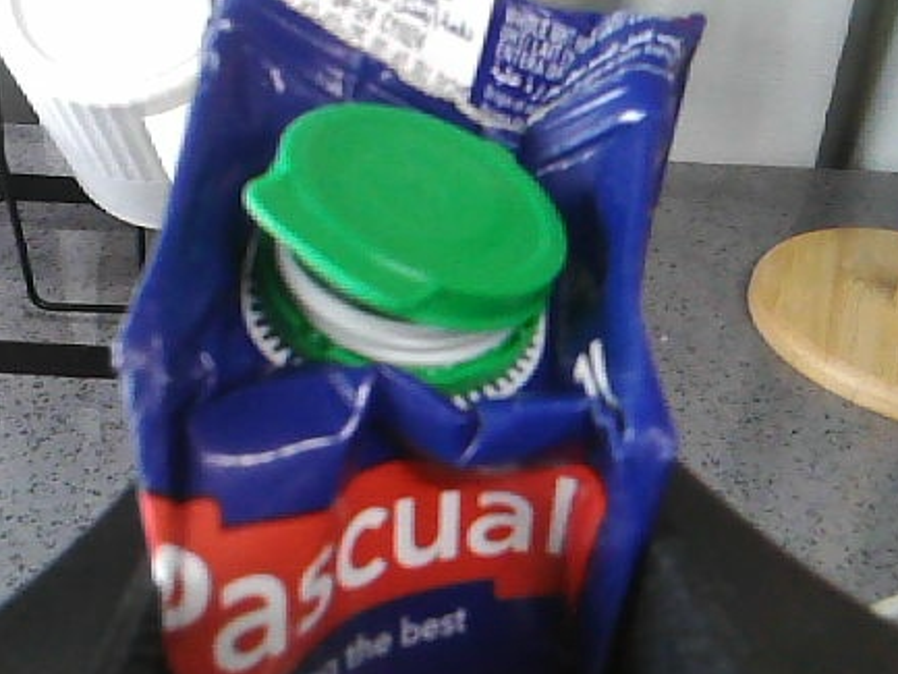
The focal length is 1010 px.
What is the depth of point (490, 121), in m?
0.104
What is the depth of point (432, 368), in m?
0.084
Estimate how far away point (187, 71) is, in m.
0.284
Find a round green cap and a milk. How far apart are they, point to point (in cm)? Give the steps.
Round green cap: at (407, 212), depth ≈ 8.5 cm
Milk: at (386, 565), depth ≈ 8.4 cm
Offset across the image ≈ 2.9 cm
Depth offset = 8.5 - 8.4 = 0.1 cm
Straight-line distance = √(offset across the image² + depth offset²) = √(2.9² + 0.1²) = 2.9 cm
